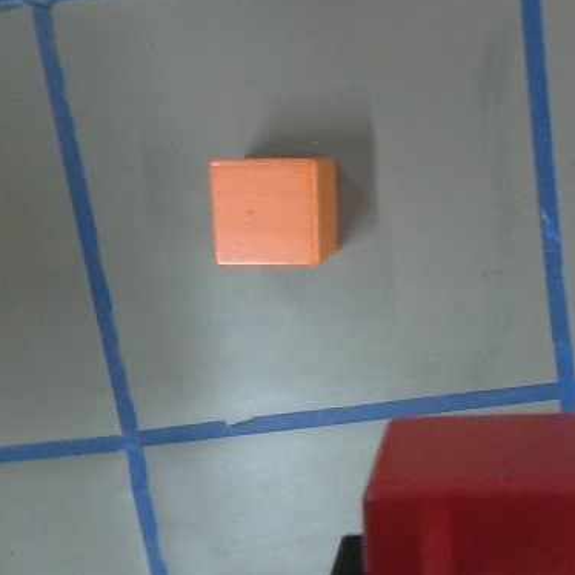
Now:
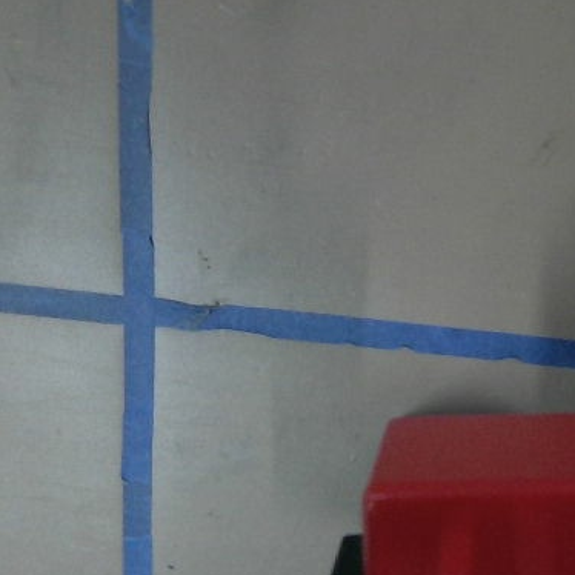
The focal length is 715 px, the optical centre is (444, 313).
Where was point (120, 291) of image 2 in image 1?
[556, 379]
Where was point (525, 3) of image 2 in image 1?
out of view
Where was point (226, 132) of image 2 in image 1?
out of view
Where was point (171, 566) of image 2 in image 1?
out of view
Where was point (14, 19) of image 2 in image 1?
[483, 243]
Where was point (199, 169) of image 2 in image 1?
out of view
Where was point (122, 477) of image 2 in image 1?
hidden
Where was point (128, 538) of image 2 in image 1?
hidden
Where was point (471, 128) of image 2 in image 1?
out of view
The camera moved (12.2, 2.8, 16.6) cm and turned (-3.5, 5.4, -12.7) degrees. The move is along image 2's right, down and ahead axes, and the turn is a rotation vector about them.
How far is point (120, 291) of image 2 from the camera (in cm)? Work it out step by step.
In image 1: (556, 379)
Lens distortion: small
Without the rotation = (556, 379) rotated by (3.5, -5.4, 12.7) degrees = (476, 350)
Shift in x = 476 - 120 = 356 px
Pixels from centre = 476 - 444 = 32 px
Depth = (focal length · move right - pixels from centre · move ahead) / shift = (715 · 12.2 - 32 · 16.6) / 356 = (8723 - 531.2) / 356 = 8191.8 / 356 = 23.0 cm
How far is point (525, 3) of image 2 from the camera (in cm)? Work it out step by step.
In image 1: out of view, so can't triangulate
Depth ≈ 20.9 cm
